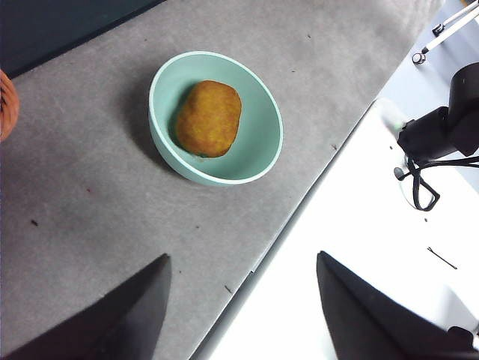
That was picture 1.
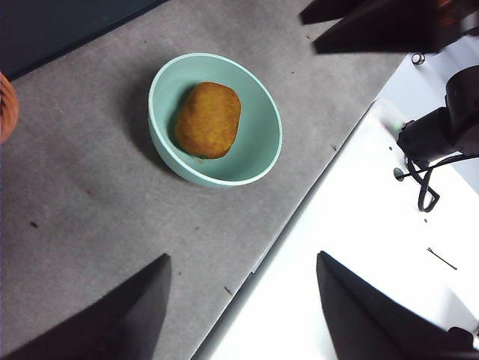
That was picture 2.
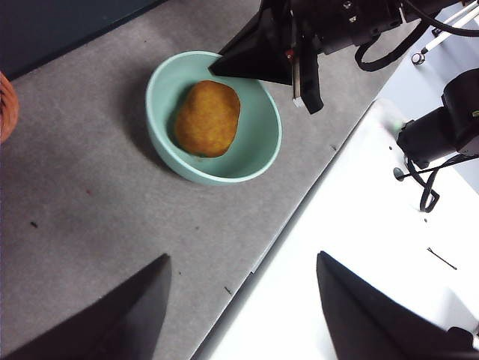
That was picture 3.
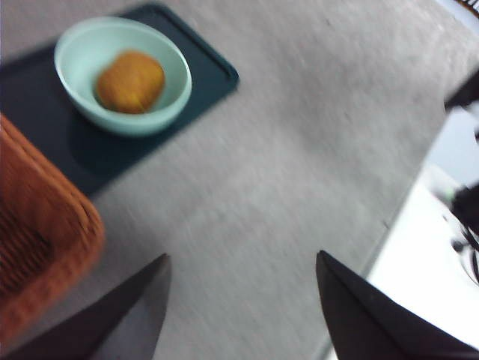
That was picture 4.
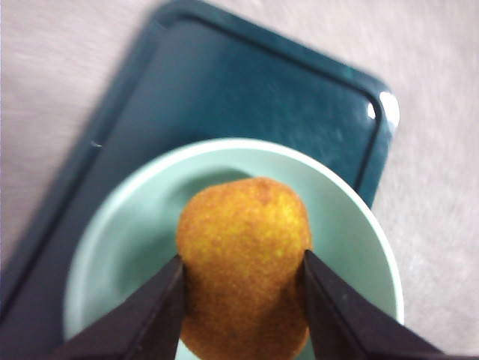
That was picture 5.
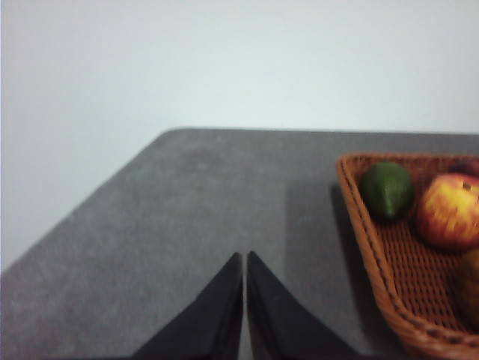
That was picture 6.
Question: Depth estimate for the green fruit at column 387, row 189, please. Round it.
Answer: 0.37 metres, roughly.

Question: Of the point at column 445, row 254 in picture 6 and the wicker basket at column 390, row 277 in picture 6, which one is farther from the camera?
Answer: The point at column 445, row 254 in picture 6 is the more distant one.

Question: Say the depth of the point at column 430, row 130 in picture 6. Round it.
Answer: Depth: 0.71 metres.

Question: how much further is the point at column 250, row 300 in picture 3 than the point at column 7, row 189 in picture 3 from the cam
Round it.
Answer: It's 0.06 metres deeper.

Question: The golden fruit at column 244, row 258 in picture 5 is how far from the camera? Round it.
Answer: 0.10 metres or so.

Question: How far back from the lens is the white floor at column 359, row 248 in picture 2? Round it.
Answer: Looks like 0.38 metres.

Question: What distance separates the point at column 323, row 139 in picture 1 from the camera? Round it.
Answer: Approximately 0.41 metres.

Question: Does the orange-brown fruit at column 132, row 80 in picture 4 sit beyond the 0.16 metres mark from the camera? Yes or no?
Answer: yes

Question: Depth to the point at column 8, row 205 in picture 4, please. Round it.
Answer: Depth: 0.28 metres.

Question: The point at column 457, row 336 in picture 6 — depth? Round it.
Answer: Somewhere near 0.19 metres.

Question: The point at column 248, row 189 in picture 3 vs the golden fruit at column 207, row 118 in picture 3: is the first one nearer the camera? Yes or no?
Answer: no

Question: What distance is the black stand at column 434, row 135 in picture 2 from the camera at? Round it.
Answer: Roughly 0.42 metres.

